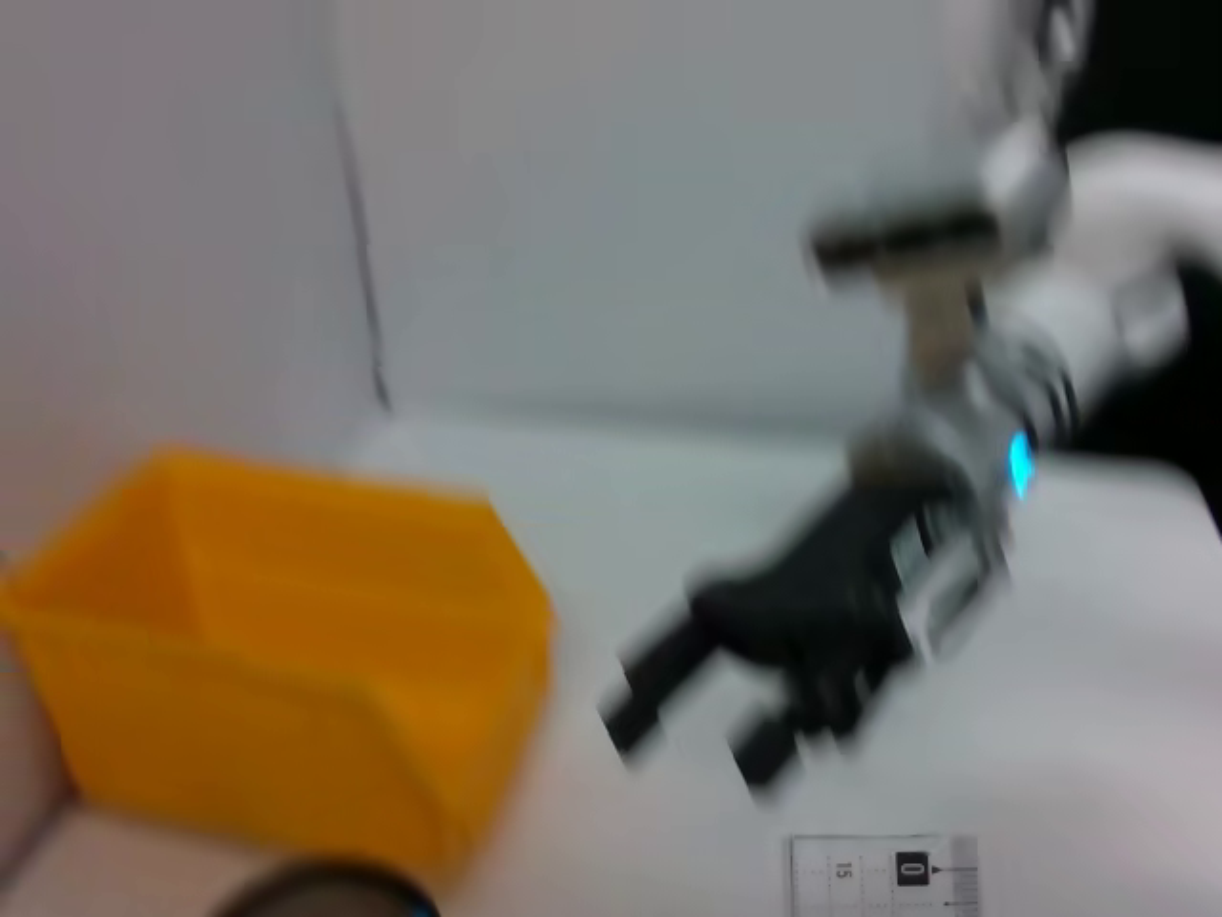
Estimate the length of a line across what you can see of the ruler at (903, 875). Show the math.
Real span ≈ 8.8 cm
Edges: (791, 875), (978, 875)
Span in the image = 978 - 791 = 187 px
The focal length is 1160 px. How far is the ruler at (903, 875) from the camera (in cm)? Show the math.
Depth = focal length × real span / span in the image = 1160 × 8.8 / 187 = 54.6 cm
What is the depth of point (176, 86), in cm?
59.7
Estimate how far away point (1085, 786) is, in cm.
60.7
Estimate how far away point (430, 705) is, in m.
0.646
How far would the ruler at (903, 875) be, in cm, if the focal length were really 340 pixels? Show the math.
Depth = focal length × real span / span in the image = 340 × 8.8 / 187 = 16.0 cm
